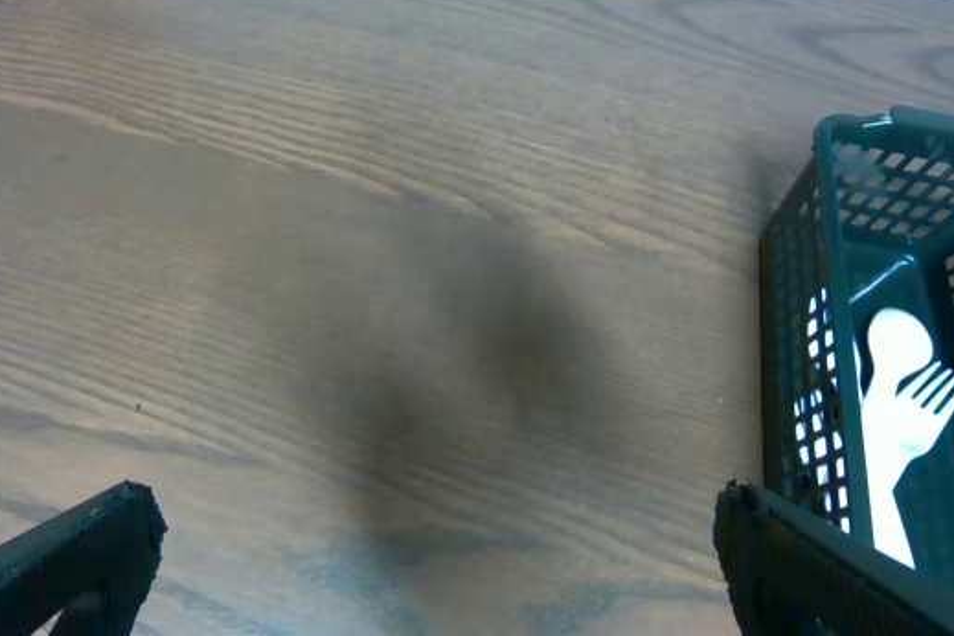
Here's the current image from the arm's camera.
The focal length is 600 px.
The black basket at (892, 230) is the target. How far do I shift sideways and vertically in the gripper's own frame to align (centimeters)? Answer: Move the gripper 28.2 cm to the right and 4.6 cm down.
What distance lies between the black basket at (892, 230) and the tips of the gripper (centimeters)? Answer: That's about 39.7 cm.
